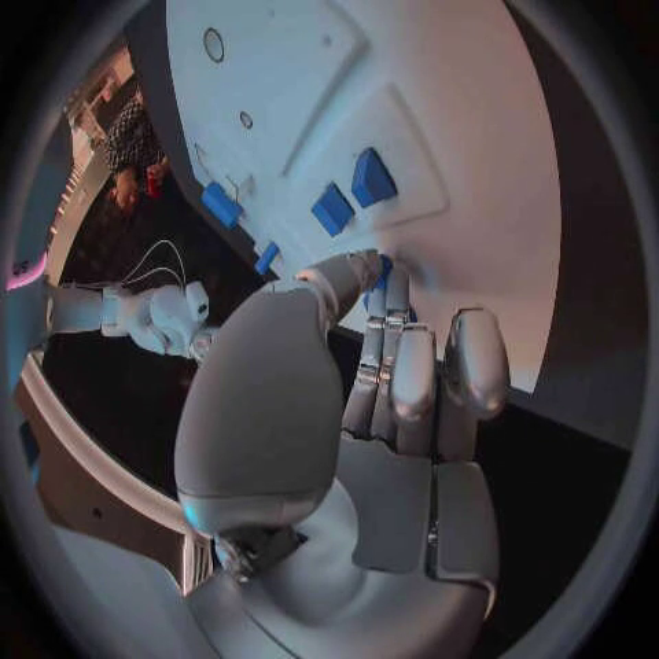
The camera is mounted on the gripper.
How far off is the surface at <330, 192> from whoever took this picture, in inches? Round it. Reply in plain English.
Answer: The surface at <330, 192> is at a depth of 4 inches.
